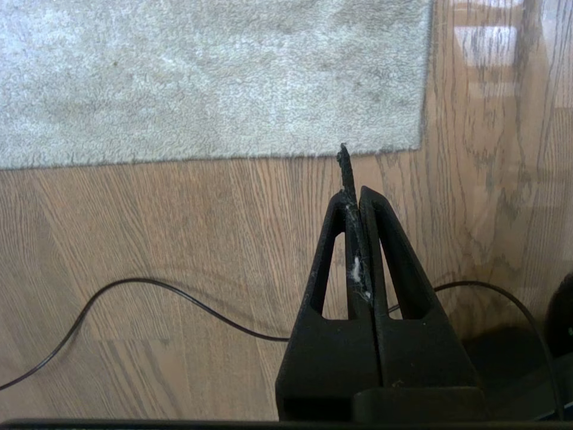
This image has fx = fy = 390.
Which is closer to where the photo was taken from, the spot at pixel (31, 63) or the spot at pixel (567, 52)?
Answer: spot at pixel (567, 52)
How far back from the lens is the spot at pixel (182, 201)? Report lengths in inches. Digits only.
Answer: 20.1
How far does the camera sit from the spot at pixel (151, 40)? Report lengths in inches. Digits only.
Answer: 16.8
Of the spot at pixel (141, 128) and the spot at pixel (421, 67), which one is farther from the camera?
Answer: spot at pixel (141, 128)
If you measured straight from the spot at pixel (31, 63) to the spot at pixel (404, 109) with a ruler, what would you get? Report lengths in inches. Digits only.
Answer: 16.2
Distance, the spot at pixel (567, 52) to the spot at pixel (421, 67)? Report lengths in inches. Digits only.
Answer: 6.2
How far does the camera sit from the spot at pixel (404, 109)? Report lengths in inches. Digits only.
Answer: 16.5
